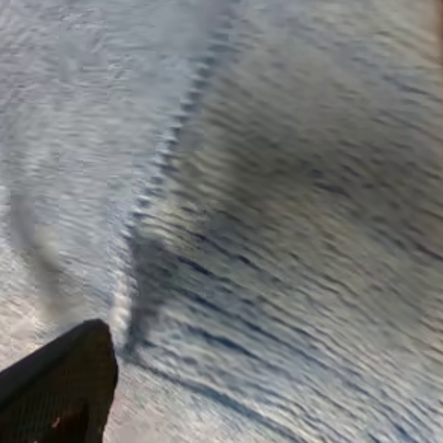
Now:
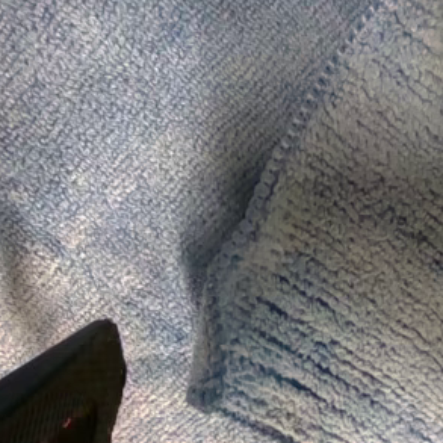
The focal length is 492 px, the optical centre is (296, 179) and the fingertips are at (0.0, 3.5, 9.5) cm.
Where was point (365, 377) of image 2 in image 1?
[296, 333]
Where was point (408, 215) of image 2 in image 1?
[323, 167]
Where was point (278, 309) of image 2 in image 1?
[201, 268]
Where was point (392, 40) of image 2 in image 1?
out of view
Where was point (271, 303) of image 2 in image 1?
[193, 262]
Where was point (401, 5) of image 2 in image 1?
out of view
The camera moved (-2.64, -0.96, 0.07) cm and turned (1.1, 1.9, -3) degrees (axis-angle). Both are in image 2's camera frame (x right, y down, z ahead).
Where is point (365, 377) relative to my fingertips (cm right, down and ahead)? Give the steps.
Match in image 1: (296, 333)
Lens distortion: small
With the camera's turn undone = (296, 333) rotated by (-1.1, -1.9, 3) degrees = (271, 343)
Shift in x = 271 - 365 = -94 px
Pixels from centre = 271 - 296 = -25 px
Depth = (focal length · move right - pixels from centre · move ahead) / shift = (492 · (-2.64) - (-25) · 0.07) / (-94) = (-1298.88 - (-1.75)) / (-94) = -1297.13 / (-94) = 13.8 cm
Right of the camera = (x - centre x) · depth / focal length = (365 - 296) · 13.8 / 492 = 1.9 cm
Down from the camera = (y - centre y) · depth / focal length = (377 - 179) · 13.8 / 492 = 5.6 cm
Offset = (right, down, depth) - fingertips = (1.9, 5.6, 13.8) - (0.0, 3.5, 9.5) = (1.9, 2.1, 4.3) cm
Between the fingers? no
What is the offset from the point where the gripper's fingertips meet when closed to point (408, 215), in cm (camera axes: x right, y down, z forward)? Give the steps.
Match in image 1: (323, 167)
Lens distortion: small
With the camera's turn undone = (323, 167) rotated by (-1.1, -1.9, 3) degrees = (307, 177)
Shift in x = 307 - 408 = -101 px
Pixels from centre = 307 - 296 = 11 px
Depth = (focal length · move right - pixels from centre · move ahead) / shift = (492 · (-2.64) - 11 · 0.07) / (-101) = (-1298.88 - 0.77) / (-101) = -1299.65 / (-101) = 12.9 cm
Right of the camera = (x - centre x) · depth / focal length = (408 - 296) · 12.9 / 492 = 2.9 cm
Down from the camera = (y - centre y) · depth / focal length = (215 - 179) · 12.9 / 492 = 0.9 cm
Offset = (right, down, depth) - fingertips = (2.9, 0.9, 12.9) - (0.0, 3.5, 9.5) = (2.9, -2.6, 3.4) cm
Between the fingers? no
